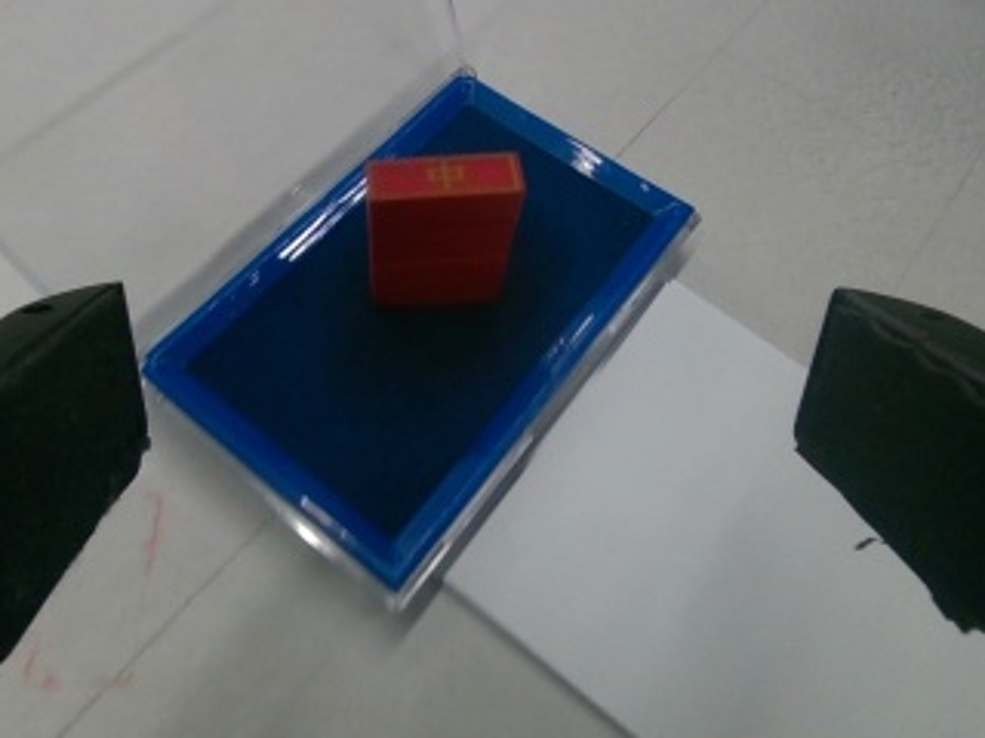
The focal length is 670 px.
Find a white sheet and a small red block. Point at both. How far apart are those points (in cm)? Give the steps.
White sheet: pixel (724, 508), depth ≈ 16.5 cm
Small red block: pixel (444, 229), depth ≈ 14.4 cm
Difference across the image ≈ 9.6 cm
Depth difference = 16.5 − 14.4 = 2.1 cm
Straight-line distance = √(difference across the image² + depth difference²) = √(9.6² + 2.1²) = 9.8 cm
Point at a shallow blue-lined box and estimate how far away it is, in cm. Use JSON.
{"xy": [389, 401], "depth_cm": 16.1}
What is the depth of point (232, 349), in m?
0.17
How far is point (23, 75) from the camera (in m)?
0.22
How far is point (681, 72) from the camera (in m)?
0.23
